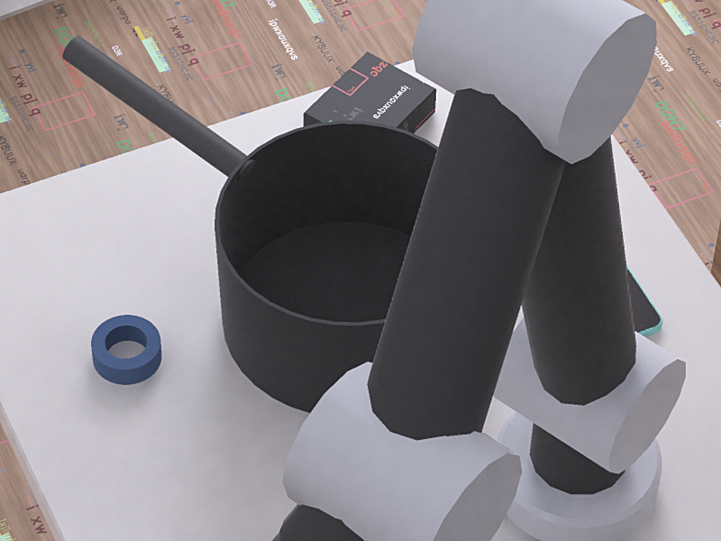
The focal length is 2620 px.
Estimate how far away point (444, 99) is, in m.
2.174
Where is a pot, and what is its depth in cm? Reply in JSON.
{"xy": [296, 234], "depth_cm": 207.2}
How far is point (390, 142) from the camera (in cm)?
200.7
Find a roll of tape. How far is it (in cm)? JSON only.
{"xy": [128, 366], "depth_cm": 196.7}
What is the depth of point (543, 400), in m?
1.805
